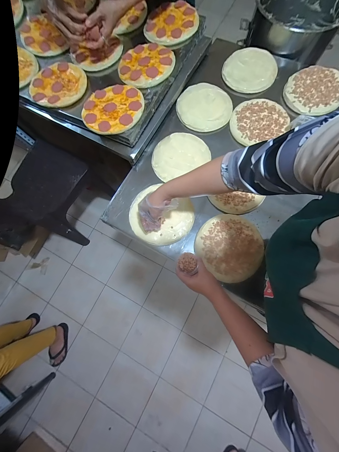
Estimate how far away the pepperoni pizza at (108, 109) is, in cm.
56.8
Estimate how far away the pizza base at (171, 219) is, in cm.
55.8
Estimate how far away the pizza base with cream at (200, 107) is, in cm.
64.6
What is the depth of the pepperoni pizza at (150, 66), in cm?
60.4
